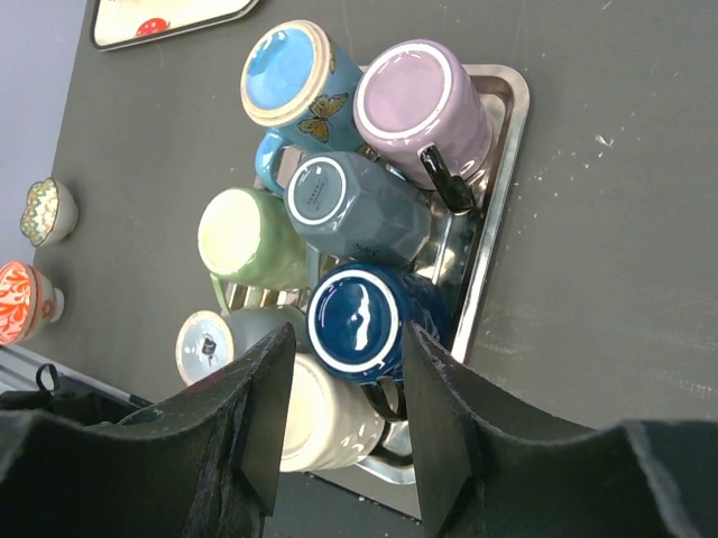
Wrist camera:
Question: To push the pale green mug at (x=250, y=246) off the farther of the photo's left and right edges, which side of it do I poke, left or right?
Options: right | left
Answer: left

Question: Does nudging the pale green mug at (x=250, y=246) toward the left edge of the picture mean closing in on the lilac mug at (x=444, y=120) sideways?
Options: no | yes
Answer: no

